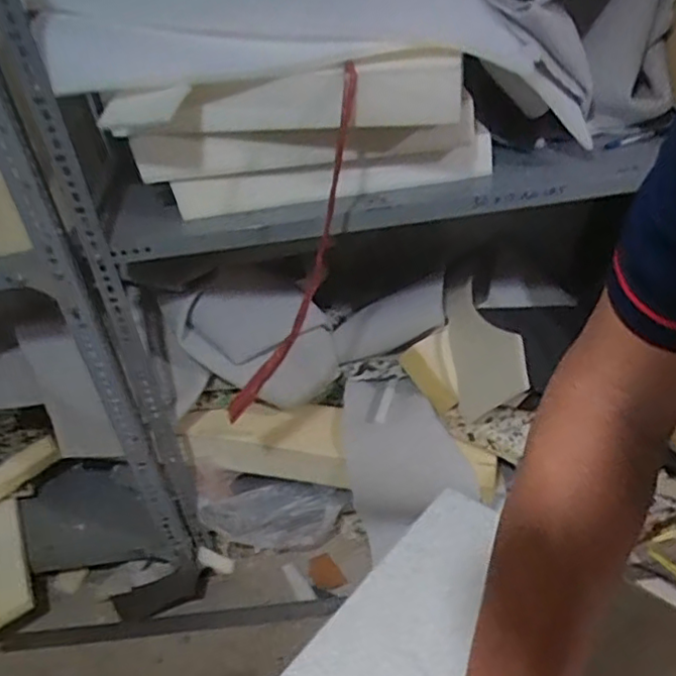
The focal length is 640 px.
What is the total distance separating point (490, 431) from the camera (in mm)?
1289

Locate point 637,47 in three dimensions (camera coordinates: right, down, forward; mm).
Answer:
(528, -512, 1120)

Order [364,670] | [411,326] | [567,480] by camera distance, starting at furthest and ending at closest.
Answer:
[411,326] > [364,670] > [567,480]

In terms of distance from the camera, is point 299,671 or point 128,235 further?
point 128,235

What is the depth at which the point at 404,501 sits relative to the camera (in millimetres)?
1336

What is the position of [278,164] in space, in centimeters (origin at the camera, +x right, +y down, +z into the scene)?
(-8.7, -25.5, 93.6)

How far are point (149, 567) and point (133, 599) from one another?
3.14 inches

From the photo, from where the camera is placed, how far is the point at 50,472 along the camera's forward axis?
1413 millimetres

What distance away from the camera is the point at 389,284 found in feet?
4.595

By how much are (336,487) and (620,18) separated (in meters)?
1.035

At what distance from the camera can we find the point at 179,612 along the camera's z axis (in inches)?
50.94

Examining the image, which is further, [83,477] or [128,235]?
[83,477]

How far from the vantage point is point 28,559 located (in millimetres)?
1350

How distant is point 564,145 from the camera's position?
43.12 inches

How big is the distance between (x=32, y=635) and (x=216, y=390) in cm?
61.3

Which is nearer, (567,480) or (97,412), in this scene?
(567,480)

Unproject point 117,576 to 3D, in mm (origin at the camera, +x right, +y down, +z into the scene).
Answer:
(-464, 503, 1338)

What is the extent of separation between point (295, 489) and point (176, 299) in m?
0.483

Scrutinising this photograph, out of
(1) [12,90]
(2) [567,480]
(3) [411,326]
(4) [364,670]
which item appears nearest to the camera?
(2) [567,480]

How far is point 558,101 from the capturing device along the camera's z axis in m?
0.964

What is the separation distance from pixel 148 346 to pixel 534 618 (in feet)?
3.271

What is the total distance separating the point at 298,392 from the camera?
1.346 metres

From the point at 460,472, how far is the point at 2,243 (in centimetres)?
96.8
